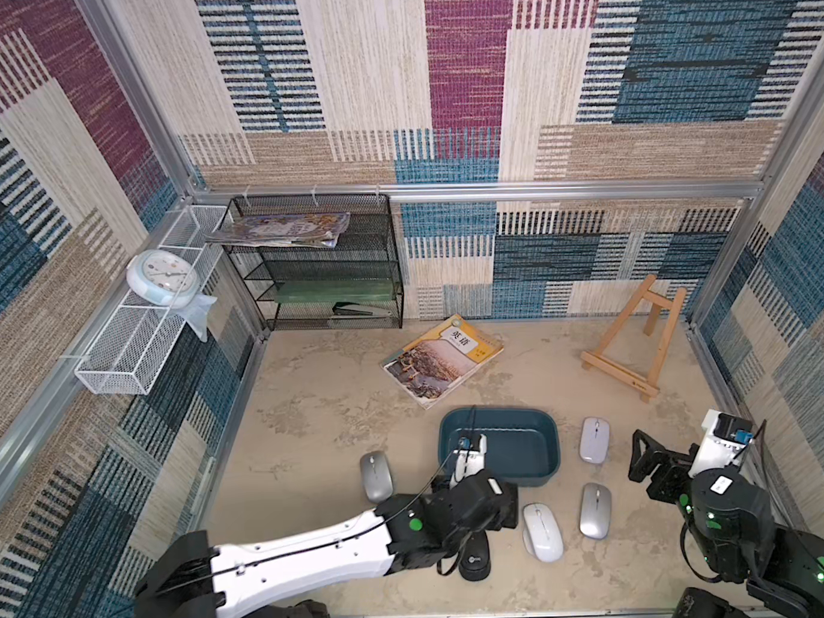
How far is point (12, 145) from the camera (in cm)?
57.9
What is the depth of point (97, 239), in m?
0.719
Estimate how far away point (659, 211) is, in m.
1.024
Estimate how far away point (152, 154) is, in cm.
84.7
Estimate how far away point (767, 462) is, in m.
0.993
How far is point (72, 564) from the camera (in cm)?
66.3
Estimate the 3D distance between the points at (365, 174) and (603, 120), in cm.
47.8
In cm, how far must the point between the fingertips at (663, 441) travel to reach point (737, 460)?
13.8
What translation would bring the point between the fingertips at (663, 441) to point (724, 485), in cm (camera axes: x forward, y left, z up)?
-19.9, 2.3, -1.5
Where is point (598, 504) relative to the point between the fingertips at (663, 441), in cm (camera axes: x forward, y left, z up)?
19.9, 3.8, -15.5
